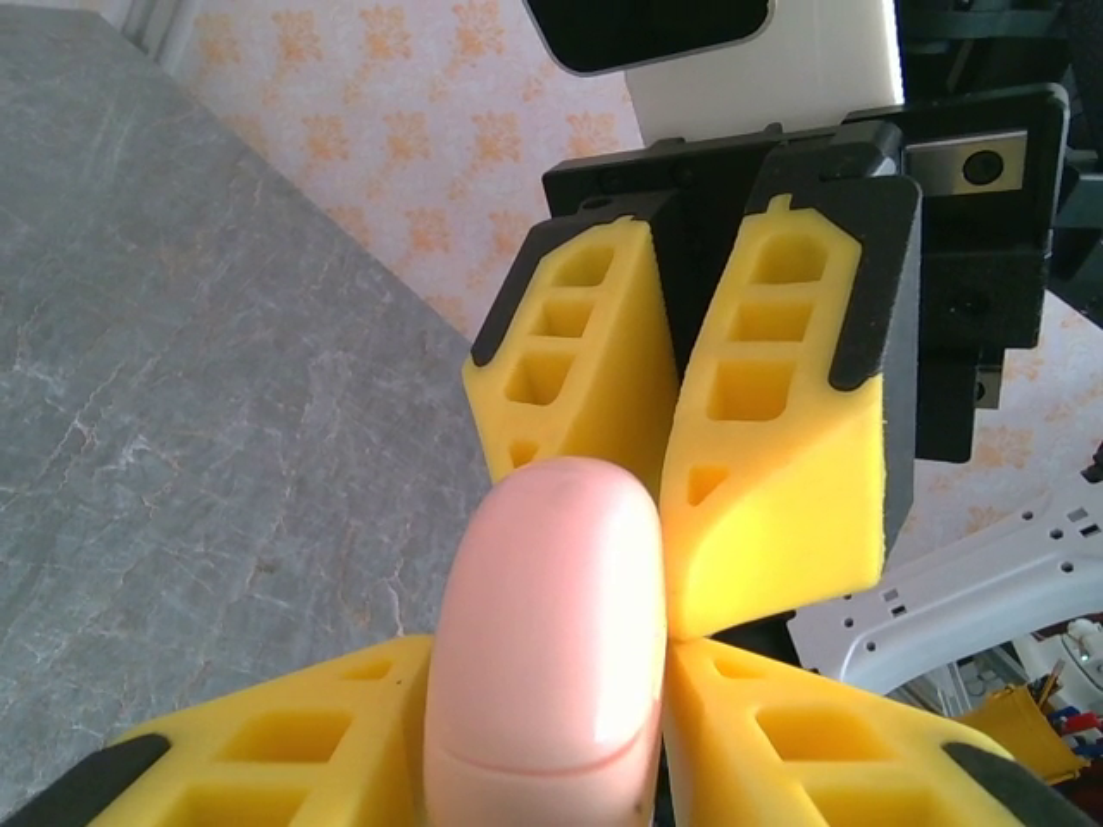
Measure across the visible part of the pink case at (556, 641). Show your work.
Real size ≈ 2.5 cm
Edges: (435, 641), (664, 641)
Size in pixels = 664 - 435 = 229 px
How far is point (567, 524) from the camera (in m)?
0.07
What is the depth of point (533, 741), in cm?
6.2
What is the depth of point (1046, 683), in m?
0.78
